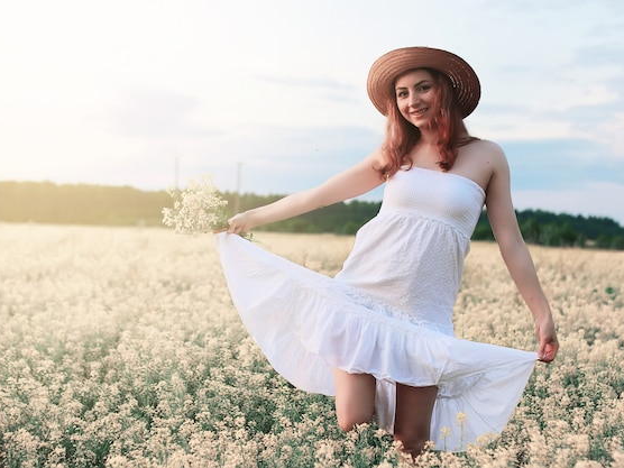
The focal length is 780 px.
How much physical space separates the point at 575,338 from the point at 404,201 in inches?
145

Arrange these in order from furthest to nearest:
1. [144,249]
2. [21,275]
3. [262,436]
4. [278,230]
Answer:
[278,230] > [144,249] > [21,275] > [262,436]

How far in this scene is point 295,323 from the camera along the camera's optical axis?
4783 millimetres

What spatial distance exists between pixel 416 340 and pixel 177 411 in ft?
6.20

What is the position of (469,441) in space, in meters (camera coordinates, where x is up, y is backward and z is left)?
(-1.23, -4.59, -0.94)

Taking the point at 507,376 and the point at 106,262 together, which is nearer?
the point at 507,376

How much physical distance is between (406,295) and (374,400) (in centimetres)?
66

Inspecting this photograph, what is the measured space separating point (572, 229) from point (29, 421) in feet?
85.4

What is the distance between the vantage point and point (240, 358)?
6.58 m

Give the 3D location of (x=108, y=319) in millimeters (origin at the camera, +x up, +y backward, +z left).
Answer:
(-858, -7818, 2049)

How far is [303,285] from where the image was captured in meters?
4.69

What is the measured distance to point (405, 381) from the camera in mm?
4304

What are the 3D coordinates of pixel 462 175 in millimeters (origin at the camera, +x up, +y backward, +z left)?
(333, -4417, -862)

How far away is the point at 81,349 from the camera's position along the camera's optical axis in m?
6.80

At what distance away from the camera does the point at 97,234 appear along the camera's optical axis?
73.0ft

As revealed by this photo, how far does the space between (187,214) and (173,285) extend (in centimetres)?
558

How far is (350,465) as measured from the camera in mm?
4201

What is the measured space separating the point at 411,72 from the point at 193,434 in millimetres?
2482

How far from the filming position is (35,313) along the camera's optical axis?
8633 millimetres

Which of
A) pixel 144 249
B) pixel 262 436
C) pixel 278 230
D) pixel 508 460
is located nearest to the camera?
pixel 508 460

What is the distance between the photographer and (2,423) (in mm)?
5166

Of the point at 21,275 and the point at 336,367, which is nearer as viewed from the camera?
the point at 336,367

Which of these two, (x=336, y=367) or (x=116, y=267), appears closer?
(x=336, y=367)
